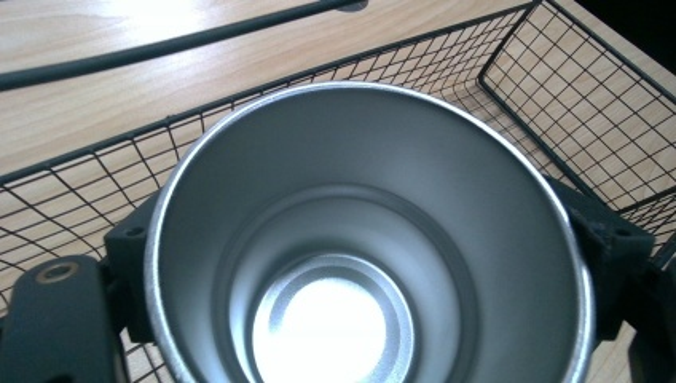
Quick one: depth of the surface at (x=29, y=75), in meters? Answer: 0.077 m.
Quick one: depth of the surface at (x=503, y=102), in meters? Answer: 0.279 m.
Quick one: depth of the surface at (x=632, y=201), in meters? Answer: 0.258 m.
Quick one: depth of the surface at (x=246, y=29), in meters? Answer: 0.102 m.
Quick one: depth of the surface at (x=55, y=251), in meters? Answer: 0.177 m.
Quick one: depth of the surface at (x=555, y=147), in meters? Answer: 0.269 m.
